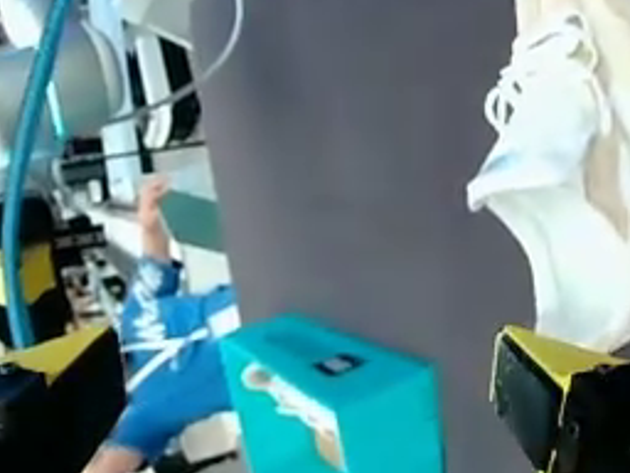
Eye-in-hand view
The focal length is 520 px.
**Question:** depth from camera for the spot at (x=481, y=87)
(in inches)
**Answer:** 17.4 in

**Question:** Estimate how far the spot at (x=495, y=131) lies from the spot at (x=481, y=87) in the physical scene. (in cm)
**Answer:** 4.3 cm

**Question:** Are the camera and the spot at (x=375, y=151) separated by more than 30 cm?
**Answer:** Yes

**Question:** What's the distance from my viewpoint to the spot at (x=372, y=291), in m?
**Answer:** 0.675 m

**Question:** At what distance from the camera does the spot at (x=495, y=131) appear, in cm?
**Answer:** 44.1 cm

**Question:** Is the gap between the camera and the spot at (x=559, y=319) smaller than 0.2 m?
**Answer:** No

